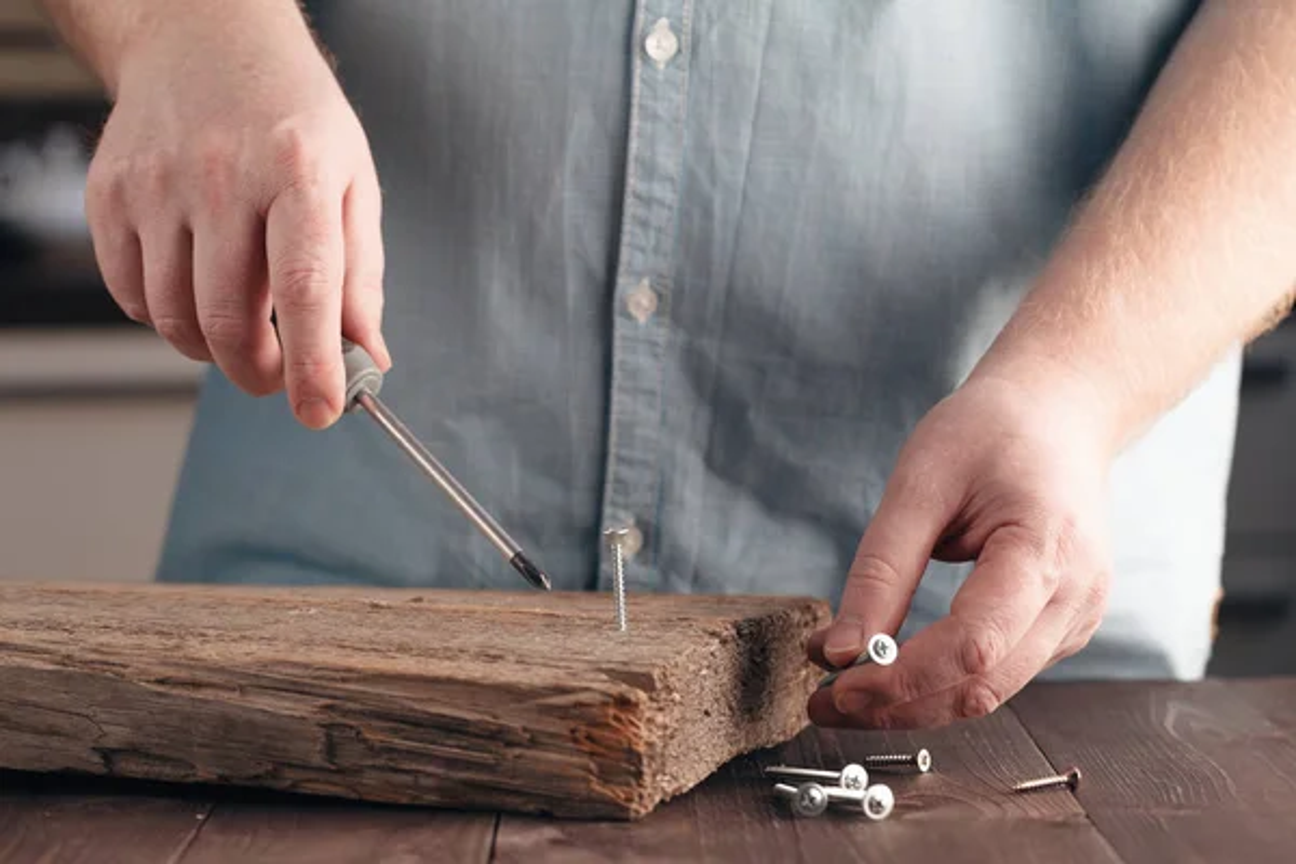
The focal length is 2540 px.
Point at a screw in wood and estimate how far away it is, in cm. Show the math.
Location: (618, 573)
Edge pixels: (616, 528), (623, 631)
Span in pixels = √((623 − 616)² + (631 − 528)²) = 103 px
Actual span ≈ 4.0 cm
Distance = focal length × actual span / span in pixels = 2540 × 4.0 / 103 = 98.6 cm
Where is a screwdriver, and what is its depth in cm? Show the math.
Location: (428, 463)
Edge pixels: (342, 342), (547, 590)
Span in pixels = √((547 − 342)² + (590 − 342)²) = 322 px
Actual span ≈ 12.9 cm
Distance = focal length × actual span / span in pixels = 2540 × 12.9 / 322 = 101.8 cm
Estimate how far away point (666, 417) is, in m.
1.149
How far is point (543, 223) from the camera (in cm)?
114.7
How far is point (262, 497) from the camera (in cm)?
119.1
